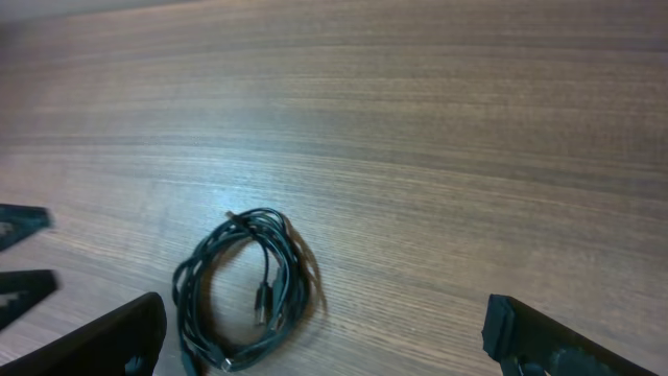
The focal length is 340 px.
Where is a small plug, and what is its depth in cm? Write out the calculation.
Location: (263, 297)
Endpoints: (263, 282), (263, 324)
Apparent span = 324 - 282 = 42 px
Real span: about 3.3 cm
Depth = focal length * real span / apparent span = 340 * 3.3 / 42 = 26.7 cm
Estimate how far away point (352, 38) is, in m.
0.375
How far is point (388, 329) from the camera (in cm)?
26.0
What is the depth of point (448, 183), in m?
0.285
